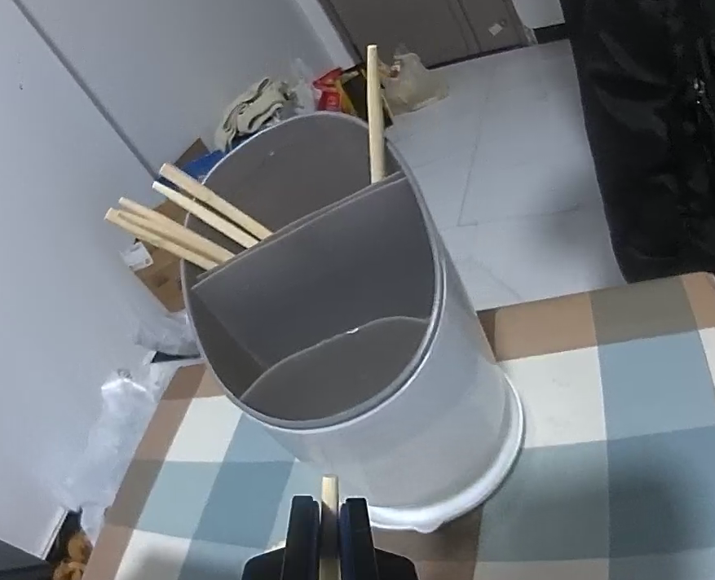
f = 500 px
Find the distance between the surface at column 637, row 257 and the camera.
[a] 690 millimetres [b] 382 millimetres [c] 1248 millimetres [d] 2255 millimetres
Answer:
b
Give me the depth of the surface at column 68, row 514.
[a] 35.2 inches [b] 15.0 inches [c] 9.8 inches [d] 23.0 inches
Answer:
a
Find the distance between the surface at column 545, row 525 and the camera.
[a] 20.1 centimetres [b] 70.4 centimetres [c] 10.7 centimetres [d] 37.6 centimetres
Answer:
a
